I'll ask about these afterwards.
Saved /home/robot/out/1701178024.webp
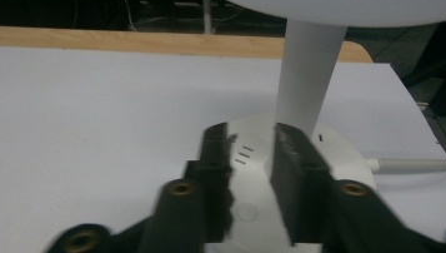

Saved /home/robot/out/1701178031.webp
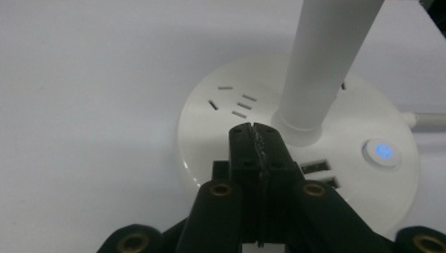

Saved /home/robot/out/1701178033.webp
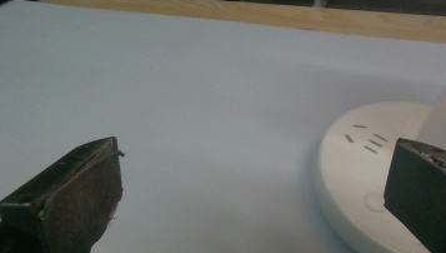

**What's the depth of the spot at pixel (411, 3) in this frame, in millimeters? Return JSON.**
{"value_mm": 1376}

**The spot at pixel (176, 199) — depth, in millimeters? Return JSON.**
{"value_mm": 198}

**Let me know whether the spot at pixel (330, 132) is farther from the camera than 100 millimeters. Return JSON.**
{"value": true}

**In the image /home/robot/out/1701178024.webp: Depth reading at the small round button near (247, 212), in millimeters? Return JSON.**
{"value_mm": 152}

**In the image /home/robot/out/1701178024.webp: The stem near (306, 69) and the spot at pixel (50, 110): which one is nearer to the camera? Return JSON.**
{"value": "stem near (306, 69)"}

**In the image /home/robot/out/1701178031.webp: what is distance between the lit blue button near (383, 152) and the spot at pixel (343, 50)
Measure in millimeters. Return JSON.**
{"value_mm": 61}

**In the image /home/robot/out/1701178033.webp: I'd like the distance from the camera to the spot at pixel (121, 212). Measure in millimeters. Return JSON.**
{"value_mm": 196}

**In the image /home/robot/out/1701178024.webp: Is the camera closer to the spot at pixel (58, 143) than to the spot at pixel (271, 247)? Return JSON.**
{"value": false}

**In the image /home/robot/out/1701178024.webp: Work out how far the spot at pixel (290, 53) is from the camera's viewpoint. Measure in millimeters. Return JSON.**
{"value_mm": 115}

